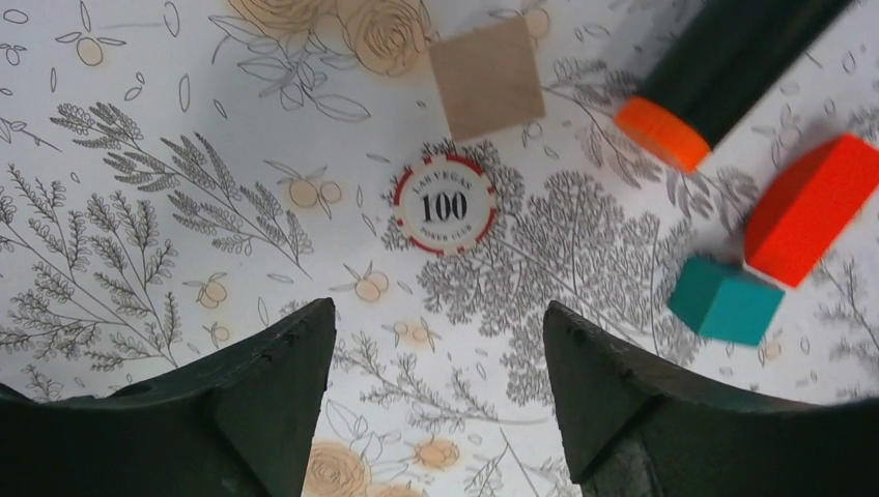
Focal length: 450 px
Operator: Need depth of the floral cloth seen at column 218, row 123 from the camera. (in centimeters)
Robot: Looks like 16.9 centimeters.
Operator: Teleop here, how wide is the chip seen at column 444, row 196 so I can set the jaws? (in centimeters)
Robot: Close to 4.0 centimeters.
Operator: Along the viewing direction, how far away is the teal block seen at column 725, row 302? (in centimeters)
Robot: About 16.3 centimeters from the camera.
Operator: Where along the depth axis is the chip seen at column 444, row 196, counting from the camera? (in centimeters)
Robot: Around 17.6 centimeters.
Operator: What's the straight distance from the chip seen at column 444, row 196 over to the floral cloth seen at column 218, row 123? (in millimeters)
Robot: 90 millimeters or so.
